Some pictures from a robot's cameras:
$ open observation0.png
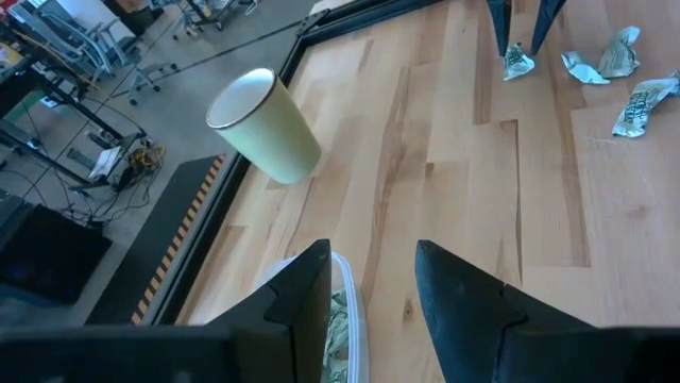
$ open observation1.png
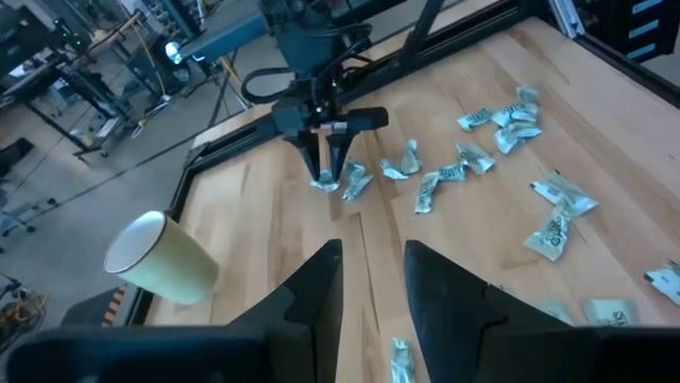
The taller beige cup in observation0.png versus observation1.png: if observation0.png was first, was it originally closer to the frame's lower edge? No.
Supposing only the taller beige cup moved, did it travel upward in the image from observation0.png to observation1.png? No.
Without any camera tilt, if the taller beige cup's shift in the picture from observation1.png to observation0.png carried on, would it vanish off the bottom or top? Top.
